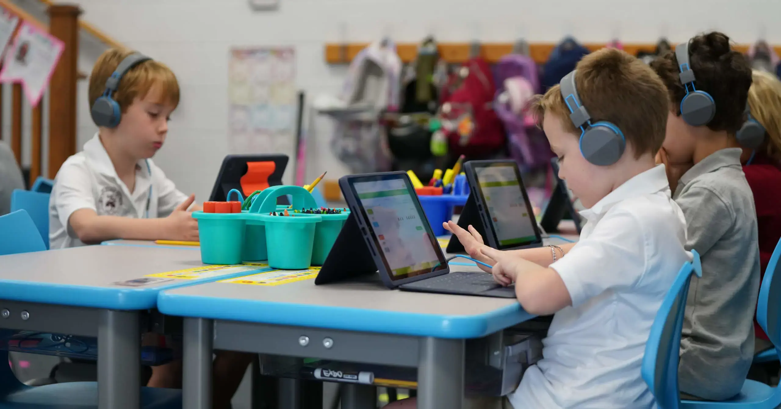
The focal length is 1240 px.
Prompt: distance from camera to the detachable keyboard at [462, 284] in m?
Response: 1.91

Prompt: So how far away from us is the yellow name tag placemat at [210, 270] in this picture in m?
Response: 2.07

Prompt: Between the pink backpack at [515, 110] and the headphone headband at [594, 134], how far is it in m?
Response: 2.55

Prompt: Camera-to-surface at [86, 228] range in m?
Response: 2.60

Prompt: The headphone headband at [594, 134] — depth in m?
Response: 1.89

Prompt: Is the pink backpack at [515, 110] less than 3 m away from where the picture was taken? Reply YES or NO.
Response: NO

